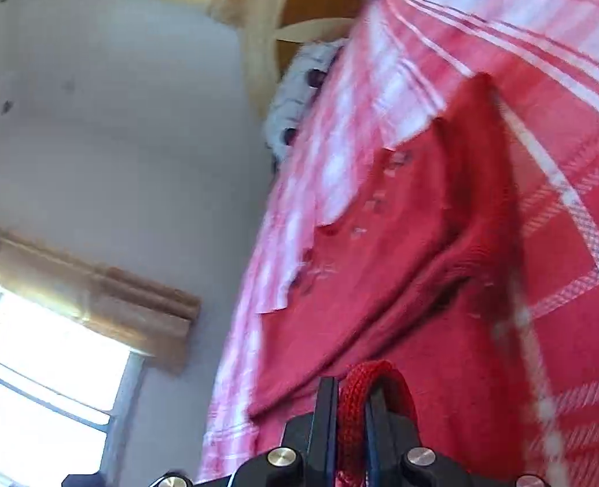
Question: please estimate depth for point (212, 240)
Answer: Around 2.07 meters

Question: How much distance lies between point (243, 234) and point (376, 230), point to point?
Answer: Around 1.94 meters

Question: does the camera sit more than 0.13 meters from point (376, 230)
Answer: Yes

